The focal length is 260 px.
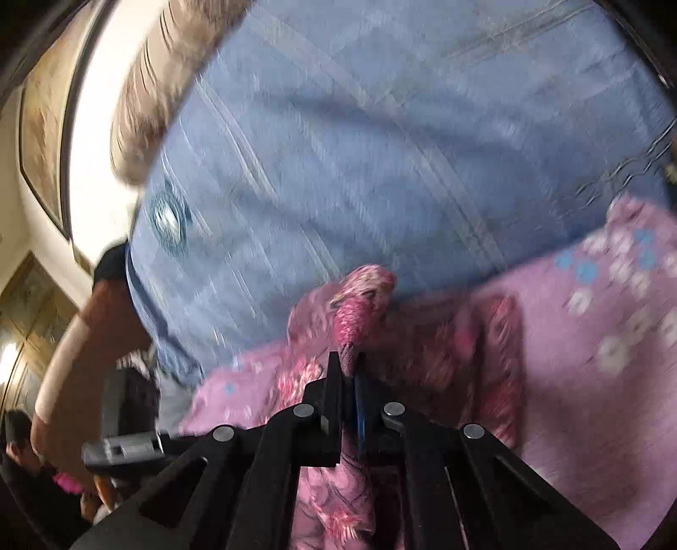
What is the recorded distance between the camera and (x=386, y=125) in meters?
0.18

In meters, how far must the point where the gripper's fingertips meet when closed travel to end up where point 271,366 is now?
0.29

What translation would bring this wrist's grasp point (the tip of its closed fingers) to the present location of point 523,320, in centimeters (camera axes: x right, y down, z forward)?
(12.8, -1.3, 2.5)

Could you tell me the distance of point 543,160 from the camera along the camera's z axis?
148 mm

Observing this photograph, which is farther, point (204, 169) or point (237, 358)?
point (237, 358)

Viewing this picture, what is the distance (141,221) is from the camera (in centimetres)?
41.9

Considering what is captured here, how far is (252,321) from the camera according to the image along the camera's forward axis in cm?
39.6

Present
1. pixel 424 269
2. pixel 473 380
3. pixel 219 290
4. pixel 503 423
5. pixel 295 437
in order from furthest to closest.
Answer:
pixel 219 290 → pixel 424 269 → pixel 473 380 → pixel 503 423 → pixel 295 437

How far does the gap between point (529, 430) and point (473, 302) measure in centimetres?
11.6

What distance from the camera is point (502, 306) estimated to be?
174 mm

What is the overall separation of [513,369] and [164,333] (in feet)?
2.35

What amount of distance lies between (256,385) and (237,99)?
0.39 metres

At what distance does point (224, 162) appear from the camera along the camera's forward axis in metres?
0.26

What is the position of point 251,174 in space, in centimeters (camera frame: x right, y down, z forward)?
(-10.1, -12.6, 25.8)

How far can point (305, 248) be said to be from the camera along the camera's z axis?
0.930ft

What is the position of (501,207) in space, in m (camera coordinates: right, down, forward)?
(0.133, -0.067, 0.183)

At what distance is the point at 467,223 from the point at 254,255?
25.2 centimetres

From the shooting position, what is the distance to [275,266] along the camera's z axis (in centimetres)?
31.6

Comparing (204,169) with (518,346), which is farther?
(204,169)

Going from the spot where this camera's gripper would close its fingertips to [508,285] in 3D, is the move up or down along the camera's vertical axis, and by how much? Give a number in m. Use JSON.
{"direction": "up", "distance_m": 0.038}

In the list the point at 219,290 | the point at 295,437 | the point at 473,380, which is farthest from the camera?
the point at 219,290

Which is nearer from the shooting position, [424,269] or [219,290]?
[424,269]

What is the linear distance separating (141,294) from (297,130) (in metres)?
0.61

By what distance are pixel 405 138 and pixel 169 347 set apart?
694 mm

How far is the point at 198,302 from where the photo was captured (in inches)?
17.15

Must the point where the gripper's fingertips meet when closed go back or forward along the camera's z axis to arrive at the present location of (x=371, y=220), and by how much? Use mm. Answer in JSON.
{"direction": "forward", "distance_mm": 106}

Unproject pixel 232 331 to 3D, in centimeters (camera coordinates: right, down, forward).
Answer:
(-19.8, 7.9, 43.4)
